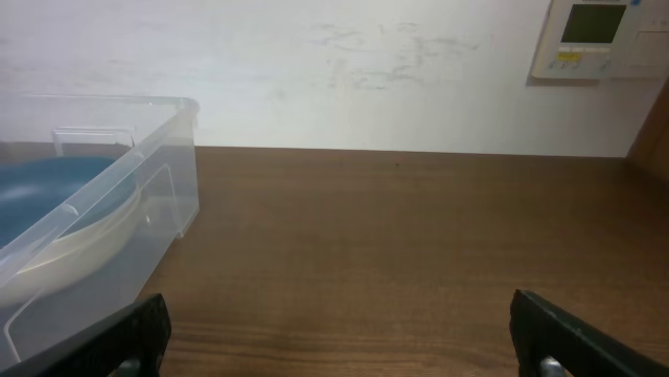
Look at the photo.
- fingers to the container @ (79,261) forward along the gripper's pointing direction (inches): 4.4
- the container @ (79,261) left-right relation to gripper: left
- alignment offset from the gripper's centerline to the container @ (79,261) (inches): left 6.7 and down 2.6
